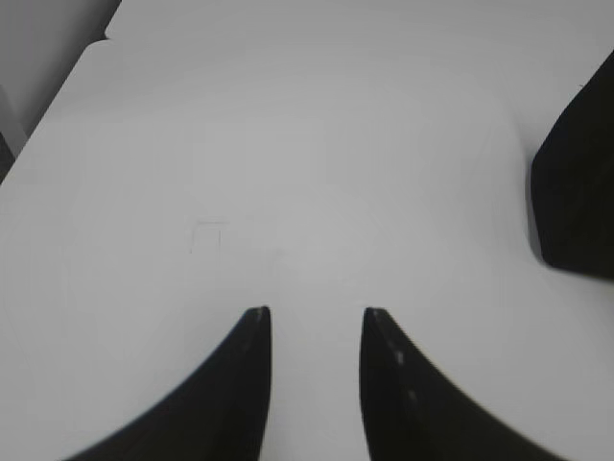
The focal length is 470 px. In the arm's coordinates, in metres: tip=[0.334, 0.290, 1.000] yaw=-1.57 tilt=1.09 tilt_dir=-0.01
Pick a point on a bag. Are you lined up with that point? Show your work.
Bag: pixel (577, 193)
Going straight down, the gripper lands: below the picture
Error right in the picture ≈ 0.206 m
Error up in the picture ≈ 0.207 m
Picture right, in the arm's axes = (cos(yaw), sin(yaw)) = (cos(-1.57), sin(-1.57)) = (0.001, -1.000)
Picture up, in the arm's axes = (-sin(yaw), cos(yaw)) = (1.000, 0.001)
Move = error right × picture right + error up × picture up = 0.206 × (0.001, -1.000) + 0.207 × (1.000, 0.001) = (0.207, -0.206) m
Goal = tip + move = (0.334, 0.290) + (0.207, -0.206) = (0.541, 0.084) m
Length of the move = √(0.207² + (-0.206)²) = 0.292 m
Lined up (within 0.02 m)? 0.292 ≥ 0.02, so no
